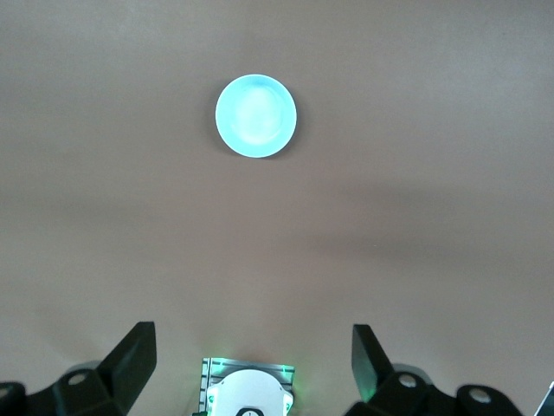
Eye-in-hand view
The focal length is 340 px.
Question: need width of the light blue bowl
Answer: around 12.4 centimetres

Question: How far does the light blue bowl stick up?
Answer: around 2.0 centimetres

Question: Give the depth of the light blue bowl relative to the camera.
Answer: around 53.6 centimetres

